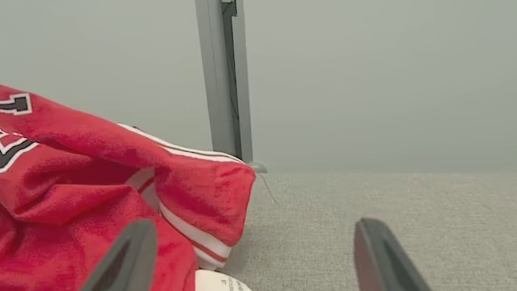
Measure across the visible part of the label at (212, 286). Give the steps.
True size ≈ 2.7 cm
Endpoints: (195, 286), (246, 286)
Size in the image = 246 − 195 = 51 px
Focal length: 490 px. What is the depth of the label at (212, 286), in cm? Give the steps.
Distance = focal length × true size ÷ size in the image = 490 × 2.7 ÷ 51 = 25.9 cm
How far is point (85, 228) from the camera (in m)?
0.268
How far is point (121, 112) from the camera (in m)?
0.796
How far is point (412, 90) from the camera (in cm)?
70.1
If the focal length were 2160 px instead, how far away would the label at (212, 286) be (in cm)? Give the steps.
Distance = focal length × true size ÷ size in the image = 2160 × 2.7 ÷ 51 = 114.4 cm
